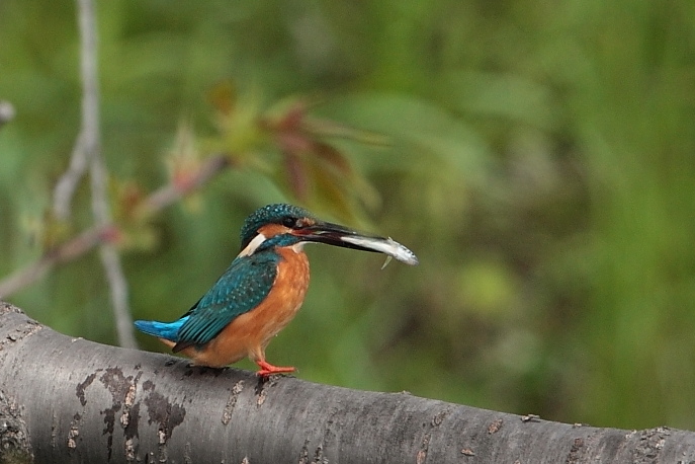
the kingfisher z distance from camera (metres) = 0.995
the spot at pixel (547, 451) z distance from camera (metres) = 0.831
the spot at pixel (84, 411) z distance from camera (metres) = 0.871
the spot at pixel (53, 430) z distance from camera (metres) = 0.872
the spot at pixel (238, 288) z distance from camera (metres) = 0.992
